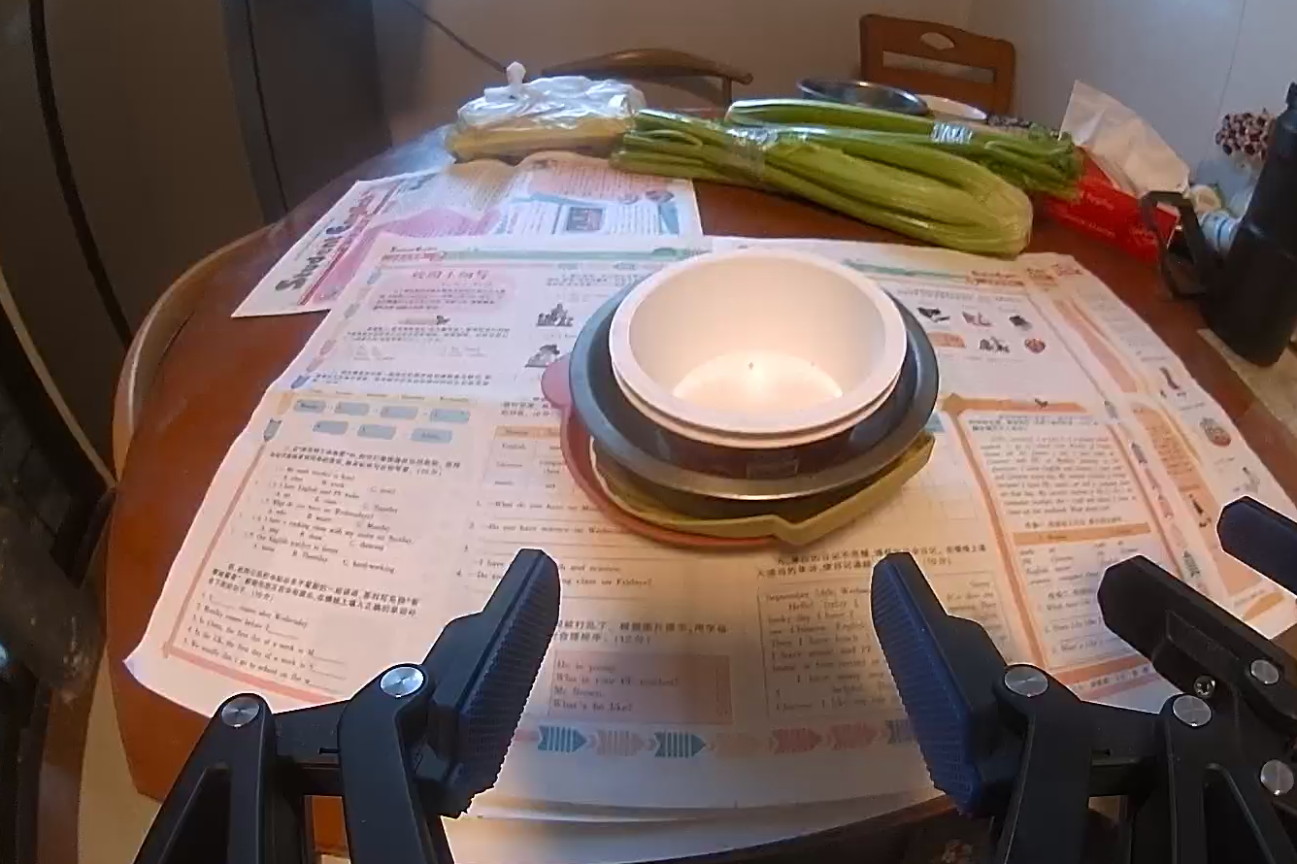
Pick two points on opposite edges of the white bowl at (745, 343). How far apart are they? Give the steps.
Physical size ≈ 10.6 cm
Edge pixels: (609, 346), (905, 346)
Size in the image = 905 - 609 = 296 px
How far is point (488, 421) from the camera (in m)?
0.290
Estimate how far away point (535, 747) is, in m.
0.175
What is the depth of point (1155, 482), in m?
0.283
